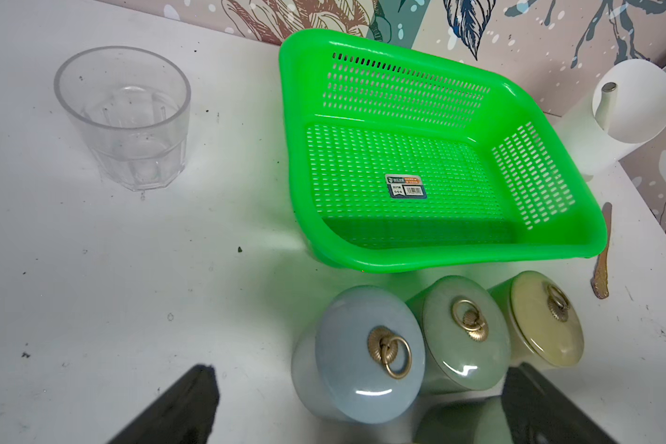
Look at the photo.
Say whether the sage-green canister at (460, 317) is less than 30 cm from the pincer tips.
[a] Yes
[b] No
[a] Yes

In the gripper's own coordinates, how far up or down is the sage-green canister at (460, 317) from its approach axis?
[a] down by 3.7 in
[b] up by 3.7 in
[a] down by 3.7 in

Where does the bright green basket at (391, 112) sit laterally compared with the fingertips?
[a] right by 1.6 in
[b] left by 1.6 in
[a] right by 1.6 in

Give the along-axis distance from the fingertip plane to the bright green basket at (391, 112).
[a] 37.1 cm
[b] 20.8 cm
[a] 37.1 cm

